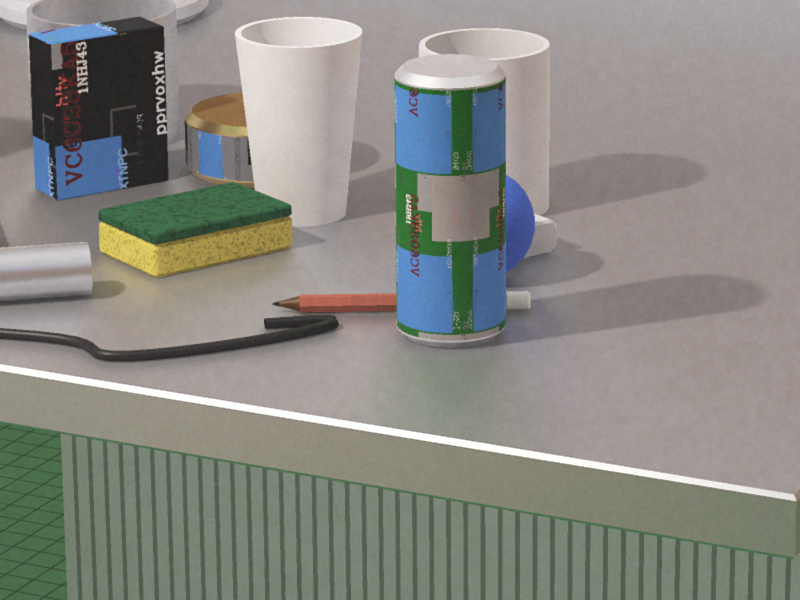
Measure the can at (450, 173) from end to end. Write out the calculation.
True size ≈ 14.0 cm
Opposite edges: (450, 54), (450, 347)
Size in pixels = 347 − 54 = 293 px
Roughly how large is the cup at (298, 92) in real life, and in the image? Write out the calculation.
True size ≈ 11.5 cm
Opposite edges: (298, 17), (298, 226)
Size in pixels = 226 − 17 = 209 px
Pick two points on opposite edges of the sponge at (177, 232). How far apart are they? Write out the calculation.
True size ≈ 10.2 cm
Opposite edges: (100, 249), (291, 209)
Size in pixels = √((291 − 100)² + (249 − 209)²) = 195 px
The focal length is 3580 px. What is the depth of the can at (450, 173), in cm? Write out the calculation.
Distance from the camera = focal length × true size ÷ size in pixels = 3580 × 14.0 ÷ 293 = 171.1 cm
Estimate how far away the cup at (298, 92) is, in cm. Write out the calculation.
Distance from the camera = focal length × true size ÷ size in pixels = 3580 × 11.5 ÷ 209 = 197.0 cm
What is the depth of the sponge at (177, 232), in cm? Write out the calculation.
Distance from the camera = focal length × true size ÷ size in pixels = 3580 × 10.2 ÷ 195 = 187.3 cm
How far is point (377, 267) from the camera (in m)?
1.844
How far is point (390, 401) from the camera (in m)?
1.650
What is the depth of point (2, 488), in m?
3.765
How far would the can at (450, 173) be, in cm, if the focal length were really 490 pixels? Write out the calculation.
Distance from the camera = focal length × true size ÷ size in pixels = 490 × 14.0 ÷ 293 = 23.4 cm
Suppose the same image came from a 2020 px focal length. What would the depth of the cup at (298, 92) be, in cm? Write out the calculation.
Distance from the camera = focal length × true size ÷ size in pixels = 2020 × 11.5 ÷ 209 = 111.1 cm
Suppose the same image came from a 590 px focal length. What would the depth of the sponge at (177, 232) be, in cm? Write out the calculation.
Distance from the camera = focal length × true size ÷ size in pixels = 590 × 10.2 ÷ 195 = 30.9 cm
